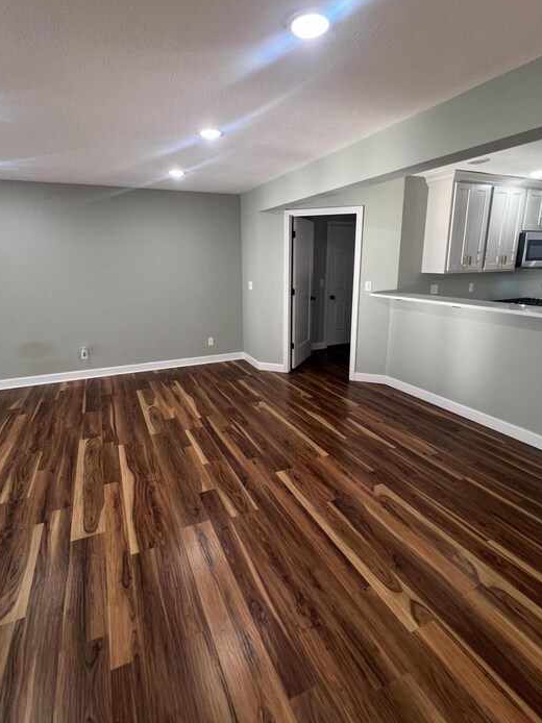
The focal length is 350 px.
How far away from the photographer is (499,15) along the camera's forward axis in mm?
1264

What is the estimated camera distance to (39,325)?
4.19m

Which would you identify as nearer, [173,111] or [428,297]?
[173,111]

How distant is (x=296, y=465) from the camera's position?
281 cm

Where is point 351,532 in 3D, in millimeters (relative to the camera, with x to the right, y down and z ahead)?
(465, 990, 2160)

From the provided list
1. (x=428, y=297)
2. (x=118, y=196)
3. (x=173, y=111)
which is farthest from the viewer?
(x=118, y=196)

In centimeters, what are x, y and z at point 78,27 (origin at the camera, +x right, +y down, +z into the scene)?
(-76, -133, 122)

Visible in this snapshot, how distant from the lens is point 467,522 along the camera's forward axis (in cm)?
227

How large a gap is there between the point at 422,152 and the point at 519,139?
53 centimetres

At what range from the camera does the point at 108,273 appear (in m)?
4.36

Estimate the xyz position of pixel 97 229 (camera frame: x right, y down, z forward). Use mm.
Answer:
(-2238, -1714, 4178)

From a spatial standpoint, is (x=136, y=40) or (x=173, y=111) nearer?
(x=136, y=40)

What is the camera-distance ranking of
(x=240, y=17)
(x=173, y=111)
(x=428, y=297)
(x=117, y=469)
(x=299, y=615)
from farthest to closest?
(x=428, y=297)
(x=117, y=469)
(x=173, y=111)
(x=299, y=615)
(x=240, y=17)

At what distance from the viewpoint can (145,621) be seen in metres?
1.61

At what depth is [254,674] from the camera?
4.72ft

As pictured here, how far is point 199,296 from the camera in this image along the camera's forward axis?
16.4 feet

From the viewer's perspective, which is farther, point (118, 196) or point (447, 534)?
point (118, 196)

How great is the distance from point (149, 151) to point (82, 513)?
2823 millimetres

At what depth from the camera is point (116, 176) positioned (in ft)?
11.8

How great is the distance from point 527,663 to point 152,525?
1.86 metres

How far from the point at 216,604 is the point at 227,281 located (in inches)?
165

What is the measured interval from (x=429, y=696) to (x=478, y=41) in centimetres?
260

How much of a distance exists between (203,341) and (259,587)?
382 centimetres
